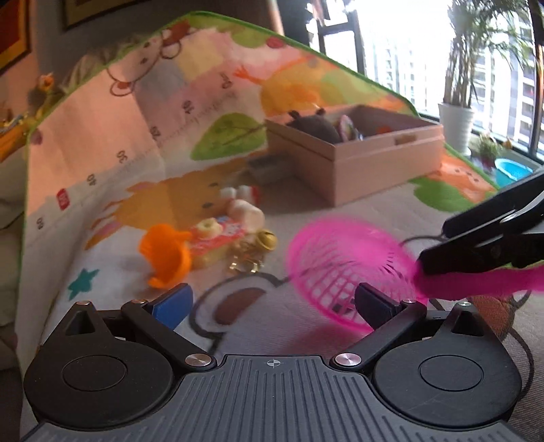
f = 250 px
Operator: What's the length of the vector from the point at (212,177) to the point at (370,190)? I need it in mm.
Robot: Approximately 232 millimeters.
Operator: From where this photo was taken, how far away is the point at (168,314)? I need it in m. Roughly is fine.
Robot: It's roughly 0.10 meters from the lens.
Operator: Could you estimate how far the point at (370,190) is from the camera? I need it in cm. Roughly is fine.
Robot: That's 27 centimeters.
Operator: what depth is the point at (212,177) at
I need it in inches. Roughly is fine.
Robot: About 15 inches from the camera.
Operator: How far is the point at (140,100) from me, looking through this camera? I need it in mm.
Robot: Close to 498 millimeters.
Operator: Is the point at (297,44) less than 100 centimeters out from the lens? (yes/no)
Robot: yes
